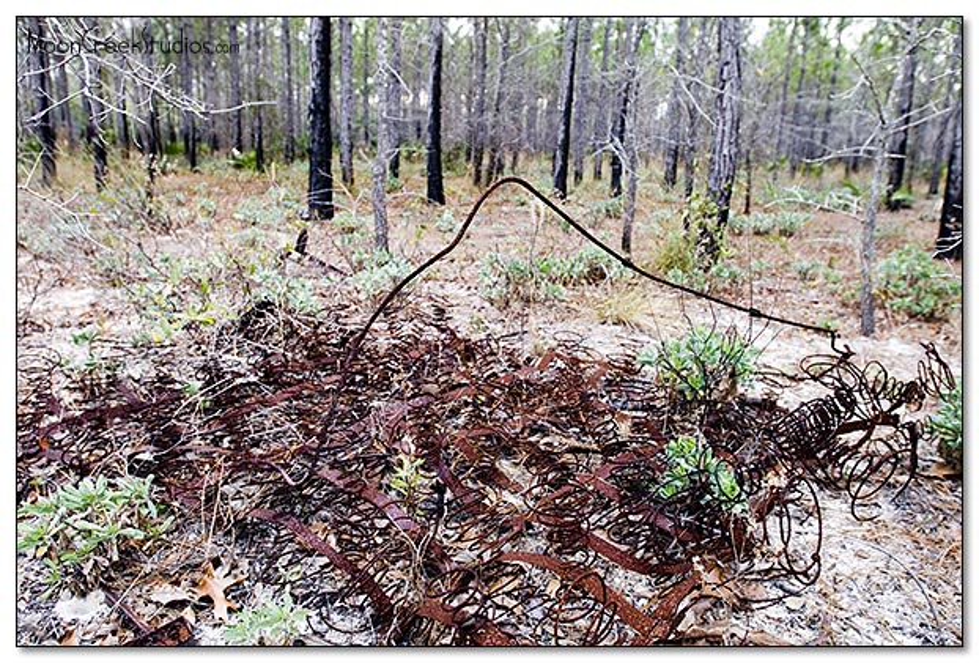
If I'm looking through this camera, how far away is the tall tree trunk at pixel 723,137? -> about 13.1ft
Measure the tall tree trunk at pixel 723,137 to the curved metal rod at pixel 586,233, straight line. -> about 9.8ft
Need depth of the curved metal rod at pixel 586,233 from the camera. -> about 4.5ft
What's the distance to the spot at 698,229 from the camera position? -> about 11.8ft
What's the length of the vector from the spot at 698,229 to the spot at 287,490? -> about 8.7ft
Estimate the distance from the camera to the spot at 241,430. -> about 5.7ft
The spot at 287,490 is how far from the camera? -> about 5.1ft
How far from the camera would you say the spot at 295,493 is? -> about 5.1ft
